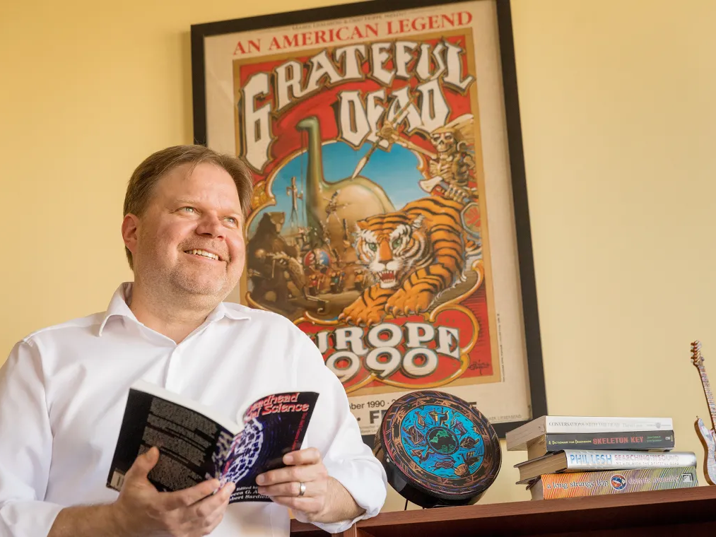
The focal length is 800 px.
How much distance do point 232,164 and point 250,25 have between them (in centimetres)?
68

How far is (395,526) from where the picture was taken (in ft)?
5.10

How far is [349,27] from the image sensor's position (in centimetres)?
231

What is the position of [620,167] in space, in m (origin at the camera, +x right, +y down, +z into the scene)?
(0.70, -0.27, 2.13)

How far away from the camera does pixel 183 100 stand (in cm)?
231

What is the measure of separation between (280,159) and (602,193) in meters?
0.87

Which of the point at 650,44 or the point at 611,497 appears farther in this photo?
the point at 650,44

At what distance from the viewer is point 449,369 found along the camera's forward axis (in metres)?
2.02

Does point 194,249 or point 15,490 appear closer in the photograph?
point 15,490

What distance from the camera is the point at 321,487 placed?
135 cm

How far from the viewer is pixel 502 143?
2163 millimetres

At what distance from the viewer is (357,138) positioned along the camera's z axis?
221cm

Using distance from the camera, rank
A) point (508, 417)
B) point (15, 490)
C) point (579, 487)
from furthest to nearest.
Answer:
point (508, 417) > point (579, 487) > point (15, 490)

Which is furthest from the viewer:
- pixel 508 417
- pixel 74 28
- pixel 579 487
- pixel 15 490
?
pixel 74 28

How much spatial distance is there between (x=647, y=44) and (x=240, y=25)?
1.15m

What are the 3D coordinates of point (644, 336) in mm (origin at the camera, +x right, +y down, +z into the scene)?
(715, 170, 2008)

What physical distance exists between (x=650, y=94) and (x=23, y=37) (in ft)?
6.02

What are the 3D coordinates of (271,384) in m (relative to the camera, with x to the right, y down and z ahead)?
(-0.17, 0.22, 1.55)

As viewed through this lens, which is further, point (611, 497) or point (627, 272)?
point (627, 272)

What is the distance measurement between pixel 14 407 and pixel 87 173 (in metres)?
1.00

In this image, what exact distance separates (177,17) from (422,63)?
0.76m

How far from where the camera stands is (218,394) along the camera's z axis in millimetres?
1517

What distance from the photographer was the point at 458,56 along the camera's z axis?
7.38 ft
